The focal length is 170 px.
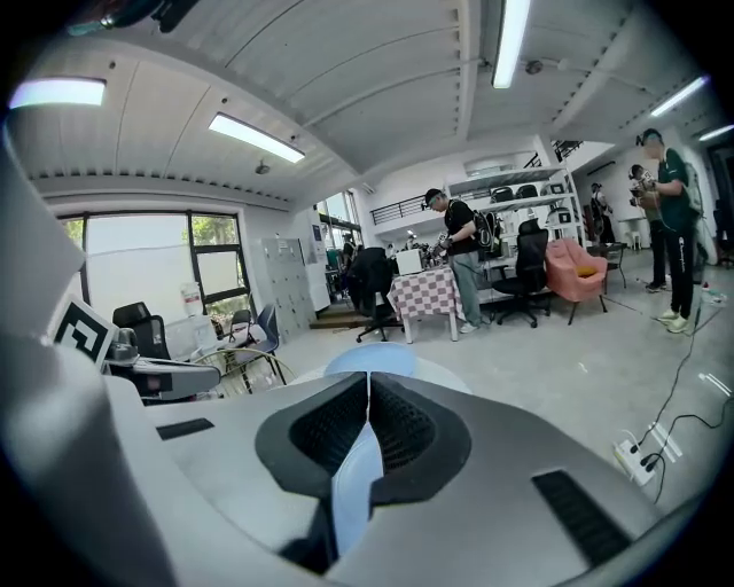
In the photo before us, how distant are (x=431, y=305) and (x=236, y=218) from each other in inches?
142.74

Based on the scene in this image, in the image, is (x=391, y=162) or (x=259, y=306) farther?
(x=259, y=306)

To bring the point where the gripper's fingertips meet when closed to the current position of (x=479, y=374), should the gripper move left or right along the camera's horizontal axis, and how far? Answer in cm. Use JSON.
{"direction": "right", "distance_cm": 82.9}

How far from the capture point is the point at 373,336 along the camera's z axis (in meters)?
2.270

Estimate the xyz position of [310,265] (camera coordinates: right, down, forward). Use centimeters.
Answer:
(-123.9, -48.7, 348.9)

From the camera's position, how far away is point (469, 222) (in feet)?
4.846

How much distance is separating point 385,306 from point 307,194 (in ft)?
9.775

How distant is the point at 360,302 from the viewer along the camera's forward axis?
2.065 metres

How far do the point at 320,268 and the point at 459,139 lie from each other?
3.583m

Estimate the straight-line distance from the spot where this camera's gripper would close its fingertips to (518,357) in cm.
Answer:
163.4

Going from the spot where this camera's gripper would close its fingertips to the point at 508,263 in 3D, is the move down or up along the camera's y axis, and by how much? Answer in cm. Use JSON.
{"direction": "up", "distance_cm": 37.9}

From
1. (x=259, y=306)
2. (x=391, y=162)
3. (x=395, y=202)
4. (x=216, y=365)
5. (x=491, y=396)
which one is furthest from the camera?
(x=395, y=202)

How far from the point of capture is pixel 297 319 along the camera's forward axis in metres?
3.001

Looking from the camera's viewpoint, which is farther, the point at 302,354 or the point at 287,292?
the point at 287,292

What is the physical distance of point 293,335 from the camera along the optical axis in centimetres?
283.2

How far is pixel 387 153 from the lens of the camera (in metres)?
2.490

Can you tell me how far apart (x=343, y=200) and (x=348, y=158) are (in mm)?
3712

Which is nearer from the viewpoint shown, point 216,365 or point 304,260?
point 216,365

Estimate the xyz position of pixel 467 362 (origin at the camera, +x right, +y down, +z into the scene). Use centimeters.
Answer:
(80.9, 61.6, 127.3)

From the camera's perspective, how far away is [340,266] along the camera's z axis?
466.2 centimetres

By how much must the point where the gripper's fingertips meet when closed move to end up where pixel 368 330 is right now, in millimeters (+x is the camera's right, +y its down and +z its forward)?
(-8, 499, 2139)

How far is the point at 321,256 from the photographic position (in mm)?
4493

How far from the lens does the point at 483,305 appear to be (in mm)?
2219

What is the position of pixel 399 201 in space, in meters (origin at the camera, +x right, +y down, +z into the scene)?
(1.120, -3.304, 6.102)

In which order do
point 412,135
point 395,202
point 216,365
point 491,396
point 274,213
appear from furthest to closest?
point 395,202, point 274,213, point 412,135, point 216,365, point 491,396

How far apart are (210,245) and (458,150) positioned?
4.371m

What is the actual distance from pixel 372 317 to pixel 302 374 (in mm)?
1001
